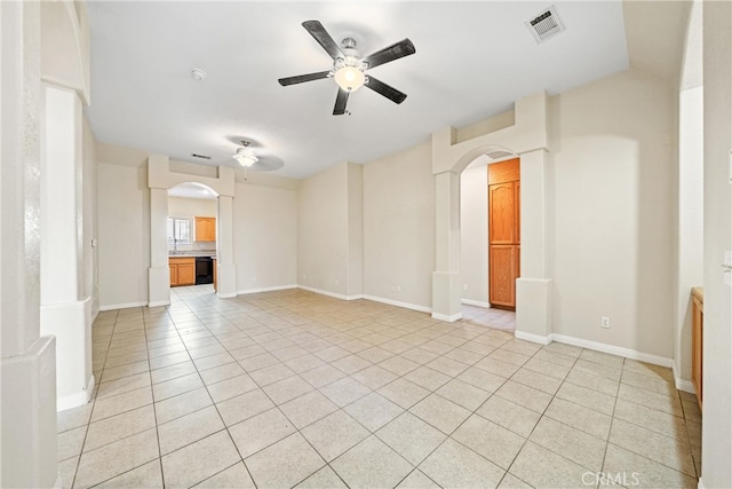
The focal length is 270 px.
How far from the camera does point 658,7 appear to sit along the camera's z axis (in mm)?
1973

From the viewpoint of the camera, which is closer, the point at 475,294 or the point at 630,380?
the point at 630,380

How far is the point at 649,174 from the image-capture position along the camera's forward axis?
2693mm

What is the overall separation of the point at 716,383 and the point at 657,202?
90.7 inches

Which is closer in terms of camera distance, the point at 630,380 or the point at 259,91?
the point at 630,380

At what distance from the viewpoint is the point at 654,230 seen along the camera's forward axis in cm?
268

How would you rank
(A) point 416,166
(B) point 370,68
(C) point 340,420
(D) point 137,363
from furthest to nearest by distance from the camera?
1. (A) point 416,166
2. (D) point 137,363
3. (B) point 370,68
4. (C) point 340,420

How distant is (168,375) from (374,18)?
3.66 metres

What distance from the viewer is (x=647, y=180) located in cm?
270

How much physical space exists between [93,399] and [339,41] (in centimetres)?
364

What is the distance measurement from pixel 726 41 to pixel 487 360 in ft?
8.87

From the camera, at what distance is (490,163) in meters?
5.34

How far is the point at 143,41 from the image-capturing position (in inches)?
93.2

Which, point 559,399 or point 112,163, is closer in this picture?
point 559,399

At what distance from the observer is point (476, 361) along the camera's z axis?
2803 mm

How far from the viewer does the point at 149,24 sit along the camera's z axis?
219 centimetres

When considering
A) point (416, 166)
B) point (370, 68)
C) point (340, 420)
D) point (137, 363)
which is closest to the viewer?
point (340, 420)

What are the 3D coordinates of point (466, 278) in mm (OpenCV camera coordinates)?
(2138, 733, 5676)

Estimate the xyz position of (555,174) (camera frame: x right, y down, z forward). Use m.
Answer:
(2.34, -0.86, 3.29)

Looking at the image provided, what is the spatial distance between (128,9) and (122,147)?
4.03 metres

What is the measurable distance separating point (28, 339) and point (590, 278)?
435cm

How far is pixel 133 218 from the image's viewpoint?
529 cm

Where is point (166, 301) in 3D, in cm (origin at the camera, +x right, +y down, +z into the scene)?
(-413, 118, 549)
